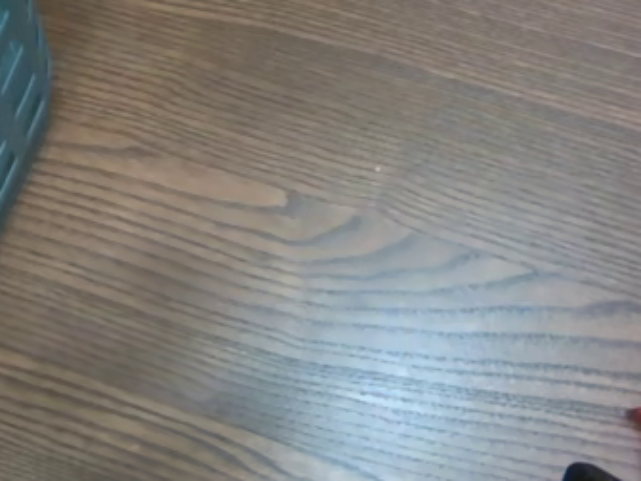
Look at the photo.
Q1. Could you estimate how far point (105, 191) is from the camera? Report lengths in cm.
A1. About 31.2cm

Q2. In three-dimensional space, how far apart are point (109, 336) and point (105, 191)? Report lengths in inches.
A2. About 3.0in

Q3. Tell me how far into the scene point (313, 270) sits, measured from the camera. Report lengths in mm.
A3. About 319mm

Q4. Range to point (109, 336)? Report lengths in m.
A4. About 0.295m

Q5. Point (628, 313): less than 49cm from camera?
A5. Yep

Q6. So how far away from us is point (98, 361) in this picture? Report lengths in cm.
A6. About 29.1cm

